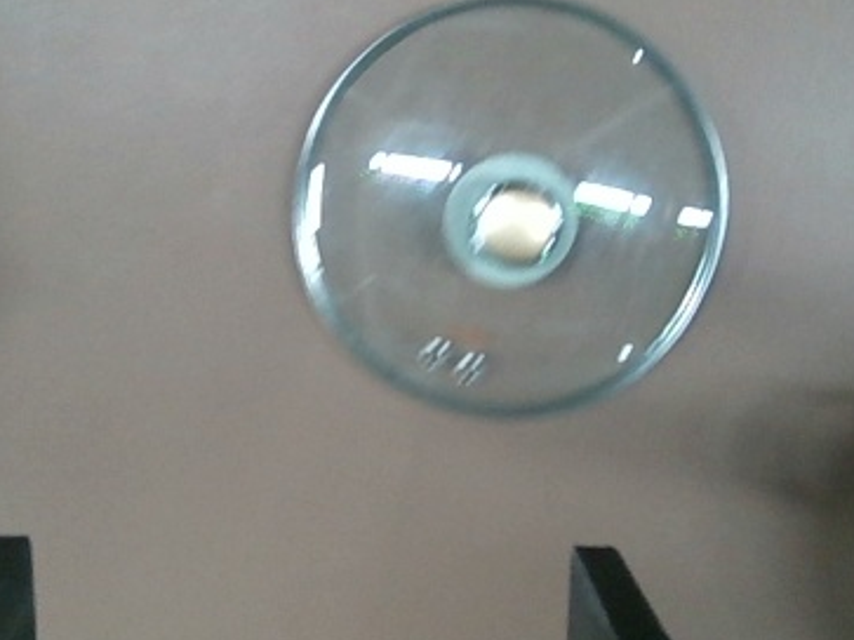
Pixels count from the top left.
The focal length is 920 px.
To line the gripper up with the lid near (511, 194), it needs to move nine centimetres right.
To be level with the lid near (511, 194), the gripper must still advance thirty-two centimetres.
